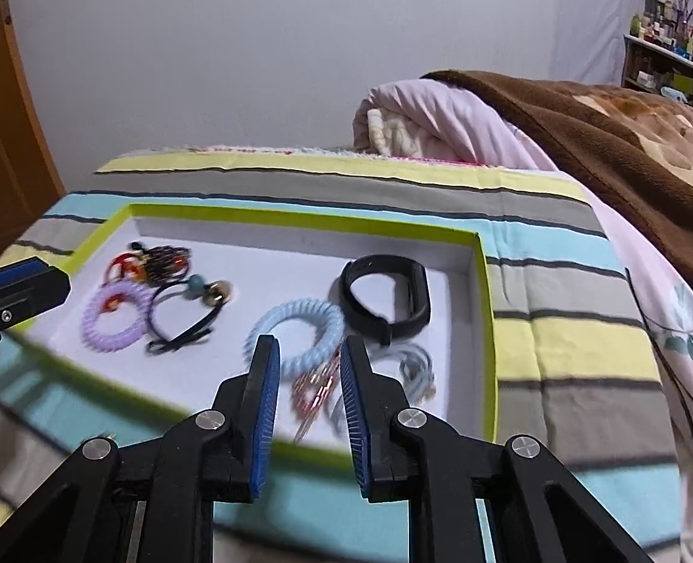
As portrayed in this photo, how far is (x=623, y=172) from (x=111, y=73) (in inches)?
54.17

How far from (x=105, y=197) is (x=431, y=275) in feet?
1.146

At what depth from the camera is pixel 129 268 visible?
0.750 ft

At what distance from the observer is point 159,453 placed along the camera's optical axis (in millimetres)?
66

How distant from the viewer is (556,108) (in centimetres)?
51.9

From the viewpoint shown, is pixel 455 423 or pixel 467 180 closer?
pixel 455 423

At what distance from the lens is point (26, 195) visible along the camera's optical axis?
0.773m

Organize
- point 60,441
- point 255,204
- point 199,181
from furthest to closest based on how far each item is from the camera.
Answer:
point 199,181, point 255,204, point 60,441

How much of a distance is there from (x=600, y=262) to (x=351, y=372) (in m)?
0.256

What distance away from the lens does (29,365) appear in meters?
0.187

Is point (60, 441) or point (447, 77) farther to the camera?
point (447, 77)

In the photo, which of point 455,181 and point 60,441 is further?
point 455,181

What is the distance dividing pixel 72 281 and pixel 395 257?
0.767 feet

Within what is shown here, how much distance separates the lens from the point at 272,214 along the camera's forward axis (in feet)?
0.845

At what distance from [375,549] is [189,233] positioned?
0.839ft

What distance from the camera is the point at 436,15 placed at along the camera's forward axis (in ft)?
3.603

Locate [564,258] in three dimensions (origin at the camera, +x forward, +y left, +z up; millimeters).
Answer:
(256, -170, 15)

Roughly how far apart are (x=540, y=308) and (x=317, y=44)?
3.918 ft

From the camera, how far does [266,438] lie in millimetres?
84

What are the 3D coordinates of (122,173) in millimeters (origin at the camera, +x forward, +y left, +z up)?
(391, 275, 132)

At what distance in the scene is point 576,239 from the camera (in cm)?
27.2

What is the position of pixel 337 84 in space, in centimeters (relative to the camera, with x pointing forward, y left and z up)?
(119.4, 2.0, 69.1)

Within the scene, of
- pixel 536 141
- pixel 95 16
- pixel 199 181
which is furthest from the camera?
pixel 95 16
